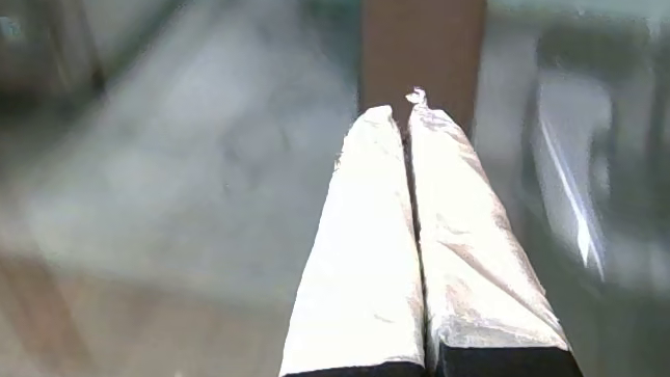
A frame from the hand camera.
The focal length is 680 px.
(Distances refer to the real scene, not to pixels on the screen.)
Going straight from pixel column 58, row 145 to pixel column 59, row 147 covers 0.004 m.
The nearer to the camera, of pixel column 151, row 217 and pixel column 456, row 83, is pixel column 456, row 83.
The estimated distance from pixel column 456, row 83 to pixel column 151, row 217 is 0.433 m.
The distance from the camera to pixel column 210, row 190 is 0.741 m.
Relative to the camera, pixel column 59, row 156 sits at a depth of 0.775 m.
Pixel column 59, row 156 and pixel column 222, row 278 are 0.247 m apart.
